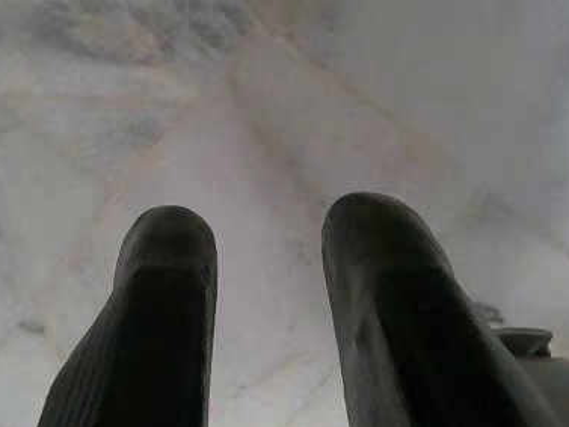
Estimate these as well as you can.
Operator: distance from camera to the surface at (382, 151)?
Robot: about 65.7cm
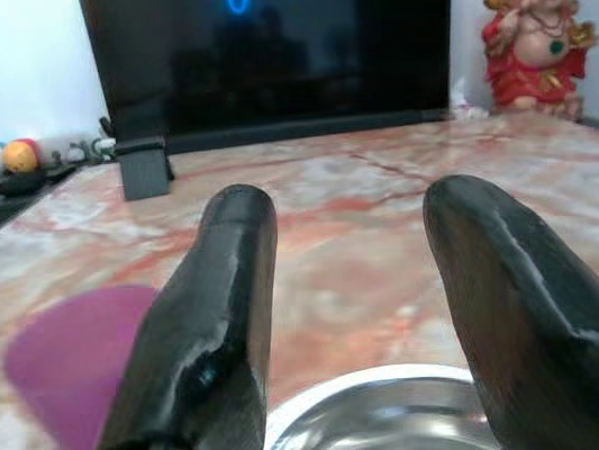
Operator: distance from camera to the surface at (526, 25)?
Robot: about 128.7cm
